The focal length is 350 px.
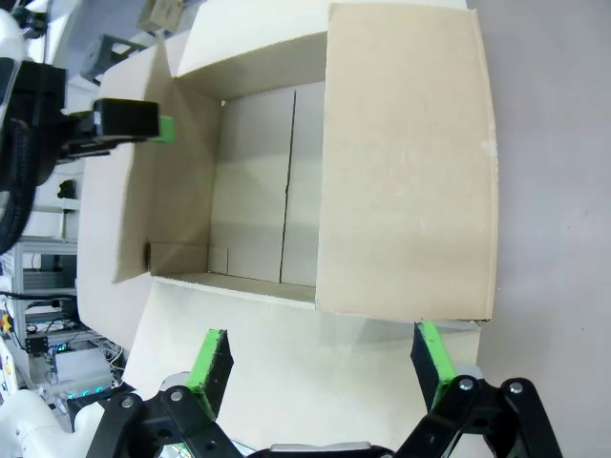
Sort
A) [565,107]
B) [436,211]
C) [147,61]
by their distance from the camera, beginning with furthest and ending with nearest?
1. [147,61]
2. [565,107]
3. [436,211]

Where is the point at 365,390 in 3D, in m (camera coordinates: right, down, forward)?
(0.044, 0.116, 0.237)

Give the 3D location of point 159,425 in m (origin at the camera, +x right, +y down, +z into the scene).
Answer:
(-0.043, 0.056, 0.084)

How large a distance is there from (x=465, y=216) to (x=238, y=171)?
31.2 cm

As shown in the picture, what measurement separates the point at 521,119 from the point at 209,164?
38.8 centimetres

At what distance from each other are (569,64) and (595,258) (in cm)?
20.3

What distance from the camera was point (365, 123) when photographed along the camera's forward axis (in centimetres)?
22.8

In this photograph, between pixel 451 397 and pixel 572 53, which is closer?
pixel 451 397

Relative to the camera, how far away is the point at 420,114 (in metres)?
0.22

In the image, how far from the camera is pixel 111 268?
592 mm

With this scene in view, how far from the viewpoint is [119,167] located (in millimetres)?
590

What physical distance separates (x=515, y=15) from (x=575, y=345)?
0.36 m

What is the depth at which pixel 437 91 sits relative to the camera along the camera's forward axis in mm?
218

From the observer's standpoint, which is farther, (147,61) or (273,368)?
(147,61)

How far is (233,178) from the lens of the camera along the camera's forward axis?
45.0 cm

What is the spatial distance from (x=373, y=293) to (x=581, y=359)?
24.5cm

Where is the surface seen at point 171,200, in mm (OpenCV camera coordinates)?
(-166, -42, 404)

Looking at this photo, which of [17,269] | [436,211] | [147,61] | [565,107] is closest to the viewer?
[436,211]

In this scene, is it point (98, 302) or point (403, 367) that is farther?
point (98, 302)

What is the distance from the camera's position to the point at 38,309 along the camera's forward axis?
166.9 cm

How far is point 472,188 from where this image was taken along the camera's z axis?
8.38 inches

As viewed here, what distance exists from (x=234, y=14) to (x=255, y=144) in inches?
6.71

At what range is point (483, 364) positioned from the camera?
299 mm
